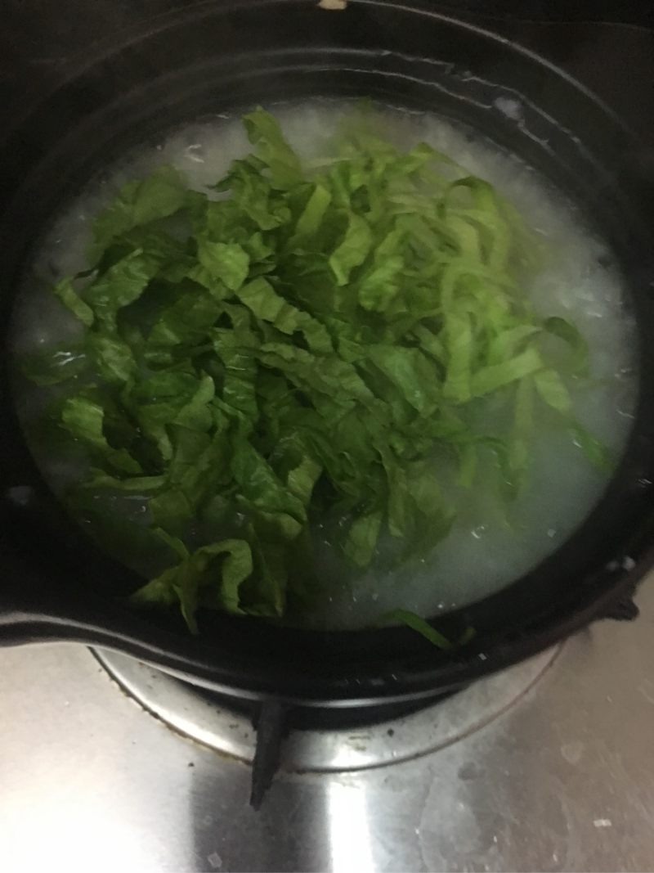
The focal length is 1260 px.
Query: Estimate the distance from the camera to the shredded lettuce.
a: 22.5 in
b: 14.5 in
Result: b
Query: Depth of the spot at pixel x=254, y=73 from the viewer?
a: 10.0 in
b: 17.2 in
Result: b
Query: The spot at pixel x=630, y=645 is how far from the camera?
a: 35.3 in
b: 16.2 in
c: 7.4 in
d: 77.1 in
Result: b
Query: Camera distance of the spot at pixel x=43, y=240?
a: 31.0 in
b: 16.5 in
Result: b
Query: Distance from the spot at pixel x=630, y=645 to the shredded lettuce at x=303, y=357?
a: 3.8 in
b: 8.7 in
c: 5.8 in
Result: c
